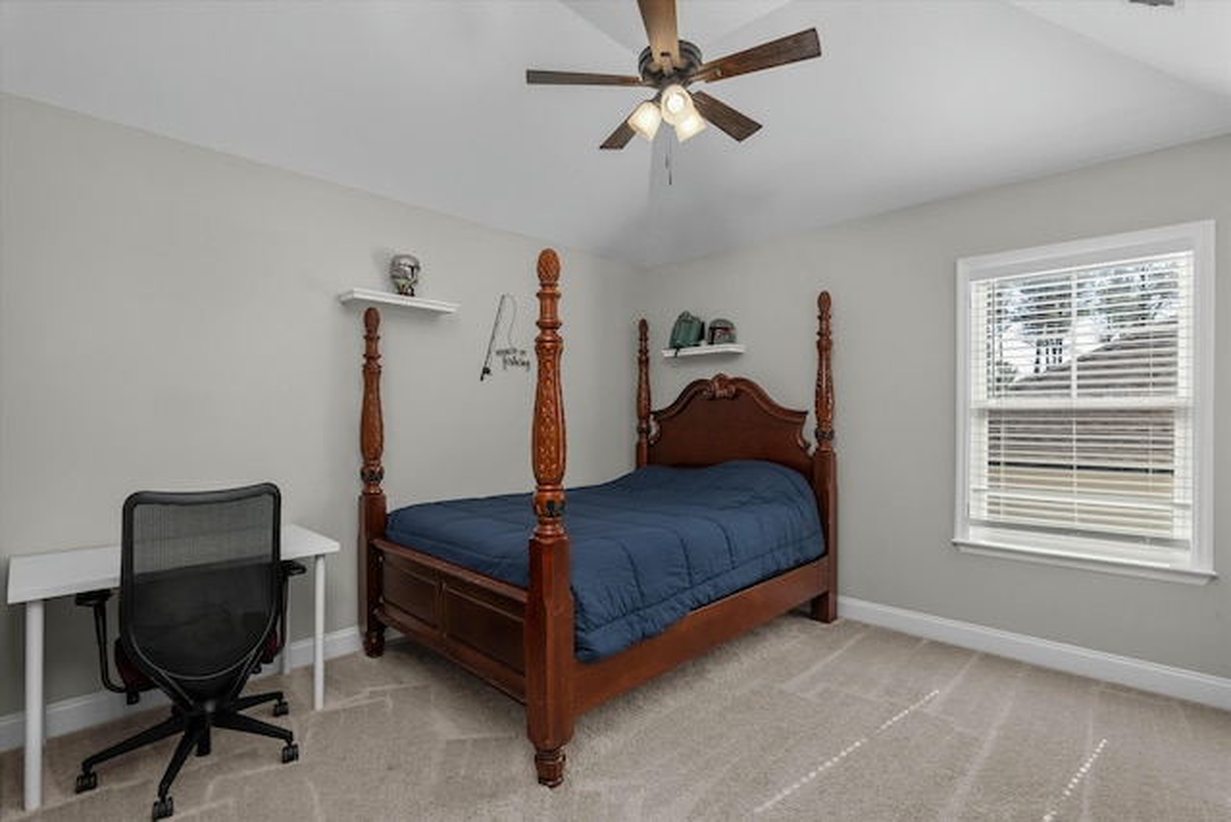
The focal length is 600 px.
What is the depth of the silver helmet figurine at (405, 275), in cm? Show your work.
Endpoints: (405, 253), (405, 296)
Actual span ≈ 23.9 cm
Span in pixels = 296 - 253 = 43 px
Distance from the camera = focal length · actual span / span in pixels = 600 · 23.9 / 43 = 333.5 cm
